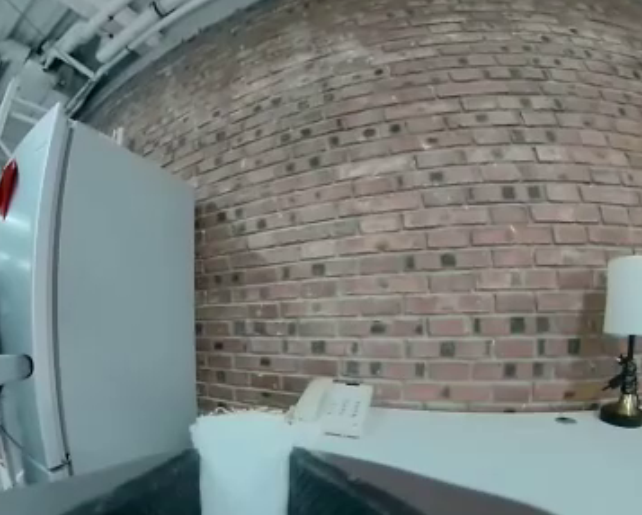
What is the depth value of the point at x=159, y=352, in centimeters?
It's about 64.2 centimeters away.

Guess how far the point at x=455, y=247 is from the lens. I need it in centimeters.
The camera is 73.9 centimeters from the point at x=455, y=247.

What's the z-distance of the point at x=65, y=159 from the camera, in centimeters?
That's 43.8 centimeters.

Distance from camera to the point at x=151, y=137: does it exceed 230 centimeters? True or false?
False

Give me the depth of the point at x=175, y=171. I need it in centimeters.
I'd estimate 105.2 centimeters.

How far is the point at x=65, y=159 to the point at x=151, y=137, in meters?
roughly 0.826 meters

